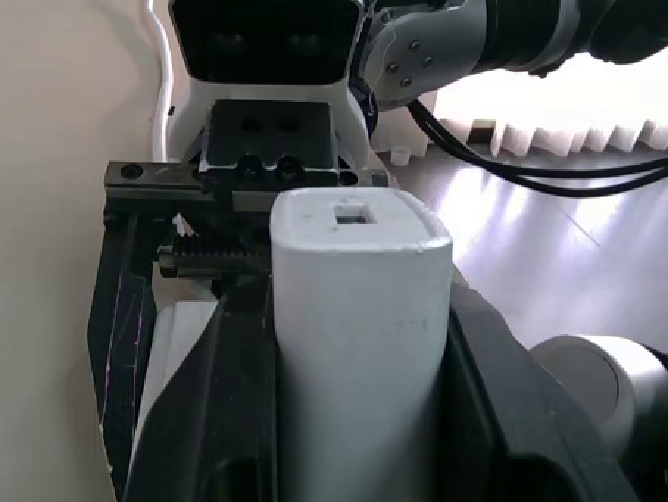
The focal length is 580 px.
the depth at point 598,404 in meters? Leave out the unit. 0.366
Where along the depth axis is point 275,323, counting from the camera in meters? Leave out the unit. 0.073
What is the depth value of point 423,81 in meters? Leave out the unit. 0.272
